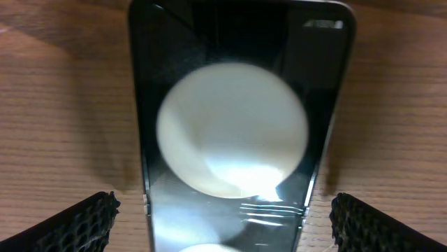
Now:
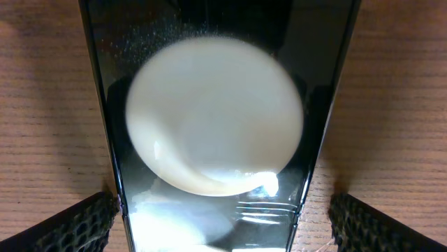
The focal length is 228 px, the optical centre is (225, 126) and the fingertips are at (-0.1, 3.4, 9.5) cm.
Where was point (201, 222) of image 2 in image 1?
[215, 222]
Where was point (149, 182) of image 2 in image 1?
[171, 183]
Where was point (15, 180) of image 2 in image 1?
[52, 181]
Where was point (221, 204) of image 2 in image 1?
[233, 206]
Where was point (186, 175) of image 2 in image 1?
[204, 178]
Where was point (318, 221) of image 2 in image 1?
[322, 224]
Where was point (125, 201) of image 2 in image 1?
[149, 201]
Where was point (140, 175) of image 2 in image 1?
[164, 177]
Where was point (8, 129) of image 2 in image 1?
[53, 136]
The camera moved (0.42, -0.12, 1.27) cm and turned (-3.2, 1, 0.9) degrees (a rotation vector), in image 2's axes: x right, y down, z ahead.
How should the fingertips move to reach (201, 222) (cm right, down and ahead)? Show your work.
Match in image 1: (215, 222)
Lens distortion: small
Without the rotation = (215, 222) rotated by (3.2, -1, -0.9) degrees = (213, 208)
Shift in y = 208 - 222 = -14 px
Pixels from centre = 208 - 126 = 82 px
Depth = (focal length * move down - pixels from centre * move ahead) / shift = (228 * (-0.12) - 82 * 1.27) / (-14) = (-27.36 - 104.14) / (-14) = -131.5 / (-14) = 9.4 cm
Right of the camera = (x - centre x) * depth / focal length = (201 - 225) * 9.4 / 228 = -1.0 cm
Down from the camera = (y - centre y) * depth / focal length = (222 - 126) * 9.4 / 228 = 4.0 cm
Offset = (right, down, depth) - fingertips = (-1.0, 4.0, 9.4) - (-0.1, 3.4, 9.5) = (-0.9, 0.6, -0.1) cm
If I closed now, would that point be between the fingertips? yes
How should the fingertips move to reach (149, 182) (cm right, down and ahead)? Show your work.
Match in image 1: (171, 183)
Lens distortion: small
Without the rotation = (171, 183) rotated by (3.2, -1, -0.9) degrees = (168, 171)
Shift in x = 168 - 149 = 19 px
Pixels from centre = 168 - 225 = -57 px
Depth = (focal length * move right - pixels from centre * move ahead) / shift = (228 * 0.42 - (-57) * 1.27) / 19 = (95.76 - (-72.39)) / 19 = 168.15 / 19 = 8.8 cm
Right of the camera = (x - centre x) * depth / focal length = (149 - 225) * 8.8 / 228 = -2.9 cm
Down from the camera = (y - centre y) * depth / focal length = (182 - 126) * 8.8 / 228 = 2.2 cm
Offset = (right, down, depth) - fingertips = (-2.9, 2.2, 8.8) - (-0.1, 3.4, 9.5) = (-2.8, -1.2, -0.7) cm
If I closed now, would that point be between the fingertips? maybe
